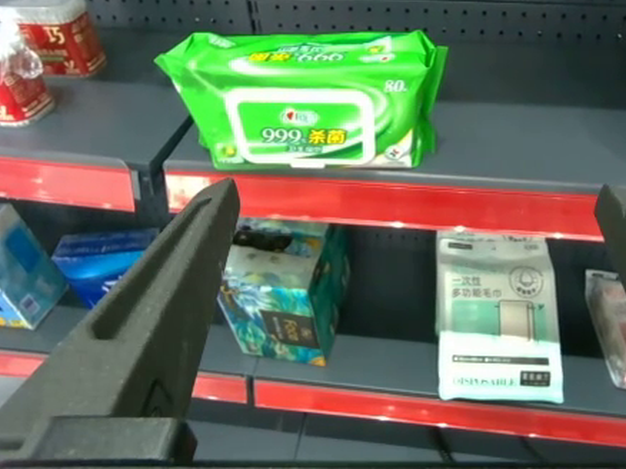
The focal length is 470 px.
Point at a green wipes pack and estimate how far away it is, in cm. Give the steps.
Pixel: (305, 102)
Opposite edges: (185, 101), (435, 100)
Size in pixels = sqrt((435 - 185)^2 + (101 - 100)^2) = 250 px
Real size ≈ 19.5 cm
Depth = focal length * real size / size in pixels = 470 * 19.5 / 250 = 36.7 cm
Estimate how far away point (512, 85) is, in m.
0.53
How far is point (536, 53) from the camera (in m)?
0.58
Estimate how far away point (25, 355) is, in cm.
69.7
